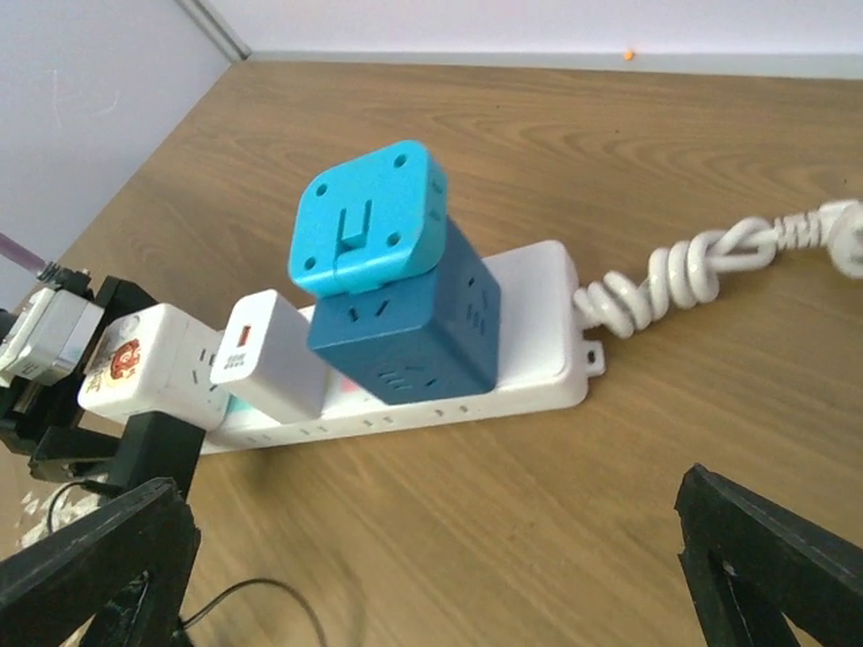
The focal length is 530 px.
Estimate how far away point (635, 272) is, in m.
0.259
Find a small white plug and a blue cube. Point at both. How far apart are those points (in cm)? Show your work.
Small white plug: pixel (154, 357), depth ≈ 27.1 cm
Blue cube: pixel (414, 340), depth ≈ 19.1 cm
Offset across the image ≈ 13.8 cm
Depth offset = 27.1 − 19.1 = 8.0 cm
Straight-line distance = √(offset across the image² + depth offset²) = √(13.8² + 8.0²) = 16.0 cm
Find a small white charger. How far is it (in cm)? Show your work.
Position in the image: (267, 367)
Edge pixels: (227, 326), (326, 386)
Apparent span = √((326 − 227)² + (386 − 326)²) = 116 px
Physical span ≈ 5.8 cm
Distance = focal length × physical span ÷ apparent span = 530 × 5.8 ÷ 116 = 26.5 cm
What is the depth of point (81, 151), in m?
0.723
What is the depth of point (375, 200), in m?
0.199
